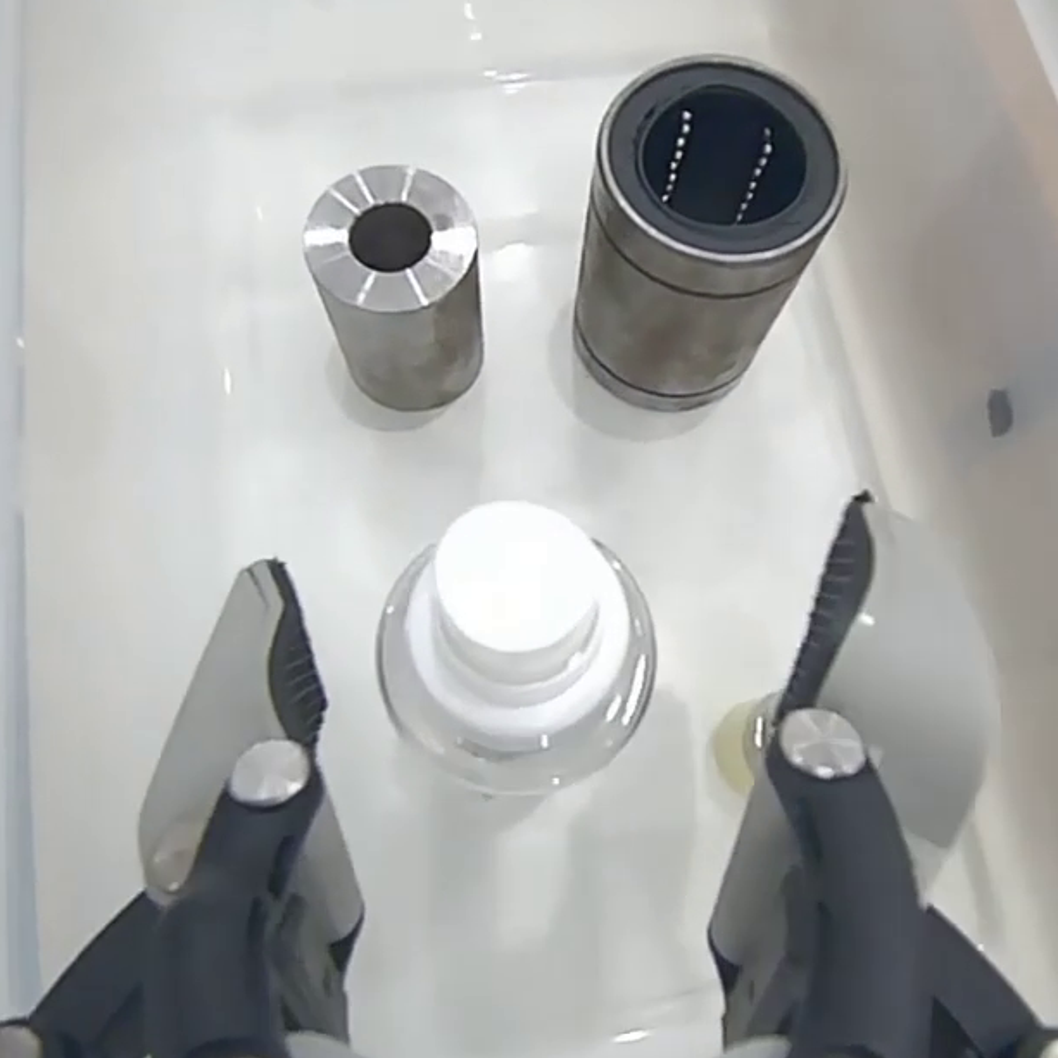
The length of the smaller steel cylinder located at [399, 283] is what? Report lengths in millimeters.

59mm

Find the distance between the smaller steel cylinder located at [399, 283] and the large black-rimmed bearing located at [703, 233]. Report lengths in millimeters.

65mm

Camera-to-smaller steel cylinder located at [399, 283] range? Report lengths in millimeters.

176mm

Ignore everything else; how wide is the smaller steel cylinder located at [399, 283]? Report lengths in millimeters.

35mm

